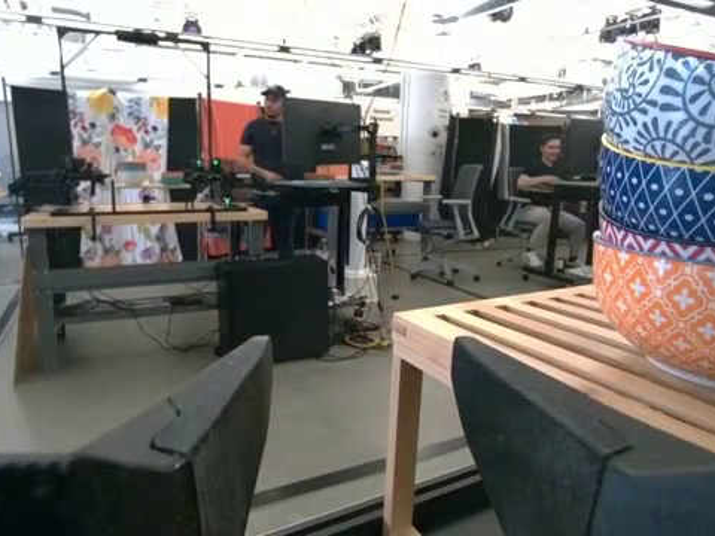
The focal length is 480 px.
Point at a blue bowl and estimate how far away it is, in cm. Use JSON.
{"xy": [714, 207], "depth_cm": 17.8}
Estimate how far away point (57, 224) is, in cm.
232.3
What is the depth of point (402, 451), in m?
0.322
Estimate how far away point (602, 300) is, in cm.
24.2
